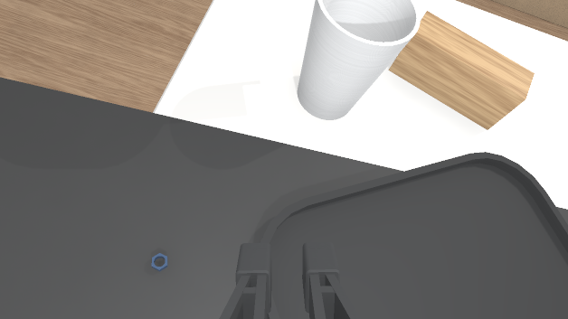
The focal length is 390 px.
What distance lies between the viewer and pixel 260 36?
0.37 m

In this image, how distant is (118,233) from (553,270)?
33.3 centimetres

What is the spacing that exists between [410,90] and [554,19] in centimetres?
160.1

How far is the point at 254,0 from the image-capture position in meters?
0.39

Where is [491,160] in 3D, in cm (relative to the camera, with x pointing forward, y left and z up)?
(34.4, -18.1, -0.1)

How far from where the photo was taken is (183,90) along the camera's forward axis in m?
0.33

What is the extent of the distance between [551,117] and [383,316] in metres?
0.28

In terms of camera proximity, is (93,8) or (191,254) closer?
(191,254)

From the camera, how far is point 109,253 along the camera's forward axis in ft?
0.84

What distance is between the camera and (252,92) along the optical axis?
0.34 meters

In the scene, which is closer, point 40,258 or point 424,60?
point 40,258

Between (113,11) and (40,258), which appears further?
(113,11)

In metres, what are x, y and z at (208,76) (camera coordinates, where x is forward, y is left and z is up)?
(0.338, 0.065, 0.071)

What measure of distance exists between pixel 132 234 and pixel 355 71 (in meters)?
0.19

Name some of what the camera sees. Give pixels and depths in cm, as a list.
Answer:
- cup (348, 55): 26.1 cm
- block (462, 72): 34.5 cm
- nut (157, 257): 25.8 cm

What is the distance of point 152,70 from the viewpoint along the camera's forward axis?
1090mm

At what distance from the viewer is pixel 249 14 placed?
38.1 centimetres

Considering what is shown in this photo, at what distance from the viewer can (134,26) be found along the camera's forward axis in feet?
3.76
